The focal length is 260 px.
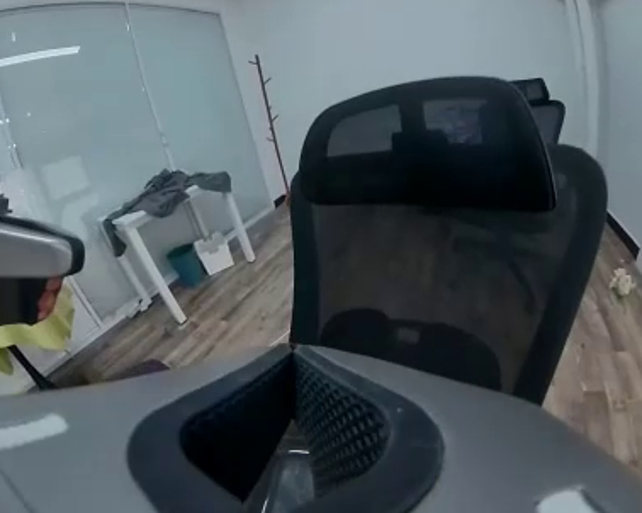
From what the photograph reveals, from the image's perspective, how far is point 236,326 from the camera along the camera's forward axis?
4.735 ft

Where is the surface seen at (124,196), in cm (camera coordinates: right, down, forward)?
(-140.7, -40.0, 150.8)

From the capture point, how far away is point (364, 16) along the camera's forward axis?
158.3 cm

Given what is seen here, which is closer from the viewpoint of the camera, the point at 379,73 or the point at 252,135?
the point at 379,73

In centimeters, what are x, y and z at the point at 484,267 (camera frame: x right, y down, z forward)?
(22.4, 2.0, 32.7)

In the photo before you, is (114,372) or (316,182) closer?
(316,182)

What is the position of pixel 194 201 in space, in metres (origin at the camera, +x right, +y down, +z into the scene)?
(-1.067, -0.450, 1.973)

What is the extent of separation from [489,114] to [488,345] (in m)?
0.30

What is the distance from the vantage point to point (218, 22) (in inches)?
70.52

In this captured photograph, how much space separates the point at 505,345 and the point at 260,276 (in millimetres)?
1660

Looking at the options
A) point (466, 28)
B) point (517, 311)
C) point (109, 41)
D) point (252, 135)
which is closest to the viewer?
point (517, 311)

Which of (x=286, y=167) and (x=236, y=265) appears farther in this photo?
(x=286, y=167)

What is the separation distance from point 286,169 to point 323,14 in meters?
1.60

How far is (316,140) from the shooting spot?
0.37m

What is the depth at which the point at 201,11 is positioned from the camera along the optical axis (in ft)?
5.22

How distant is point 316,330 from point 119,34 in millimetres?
2346

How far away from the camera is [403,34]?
1565mm

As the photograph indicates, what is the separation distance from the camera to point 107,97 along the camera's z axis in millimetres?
1222

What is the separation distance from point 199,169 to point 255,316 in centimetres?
141.8

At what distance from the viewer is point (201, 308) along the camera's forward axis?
1.61 metres

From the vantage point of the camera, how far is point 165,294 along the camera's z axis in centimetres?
139.2

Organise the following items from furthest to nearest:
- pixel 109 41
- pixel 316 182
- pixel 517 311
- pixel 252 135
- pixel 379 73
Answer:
pixel 252 135 → pixel 379 73 → pixel 109 41 → pixel 316 182 → pixel 517 311

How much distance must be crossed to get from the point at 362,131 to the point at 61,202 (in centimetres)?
187.2
